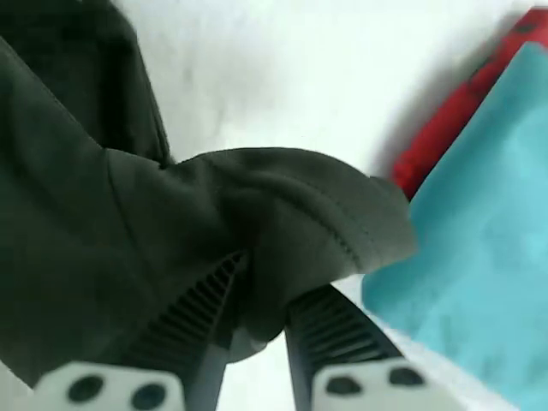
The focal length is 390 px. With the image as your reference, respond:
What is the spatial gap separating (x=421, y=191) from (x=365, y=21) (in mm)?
88

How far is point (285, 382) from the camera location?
211 mm

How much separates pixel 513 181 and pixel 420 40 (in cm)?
8.5

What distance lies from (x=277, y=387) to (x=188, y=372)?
5.74 inches

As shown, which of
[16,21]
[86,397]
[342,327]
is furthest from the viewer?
[16,21]

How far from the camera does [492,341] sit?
0.592 feet

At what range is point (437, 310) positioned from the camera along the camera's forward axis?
174mm

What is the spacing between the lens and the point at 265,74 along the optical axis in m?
0.186

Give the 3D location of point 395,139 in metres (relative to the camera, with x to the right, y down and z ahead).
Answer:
(0.059, -0.034, 0.202)

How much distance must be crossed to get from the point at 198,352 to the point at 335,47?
0.519ft

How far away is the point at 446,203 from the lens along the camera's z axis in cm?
16.8

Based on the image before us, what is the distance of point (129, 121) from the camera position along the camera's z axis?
0.175 meters

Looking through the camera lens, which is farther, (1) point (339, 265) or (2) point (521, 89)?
(2) point (521, 89)

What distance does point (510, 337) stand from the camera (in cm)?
18.1

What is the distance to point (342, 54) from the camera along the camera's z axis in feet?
0.627

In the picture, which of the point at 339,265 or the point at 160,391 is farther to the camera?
the point at 339,265

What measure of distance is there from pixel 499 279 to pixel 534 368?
0.055 meters

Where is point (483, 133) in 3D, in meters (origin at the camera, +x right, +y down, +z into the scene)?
(0.086, -0.031, 0.166)

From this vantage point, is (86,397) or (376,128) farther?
(376,128)

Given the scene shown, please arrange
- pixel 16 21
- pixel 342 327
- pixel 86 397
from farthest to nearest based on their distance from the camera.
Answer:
pixel 16 21, pixel 342 327, pixel 86 397

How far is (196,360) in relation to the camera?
0.083 metres

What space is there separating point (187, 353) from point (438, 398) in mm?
52

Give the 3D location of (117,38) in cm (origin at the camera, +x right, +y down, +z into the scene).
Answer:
(-7.2, -7.3, 17.0)
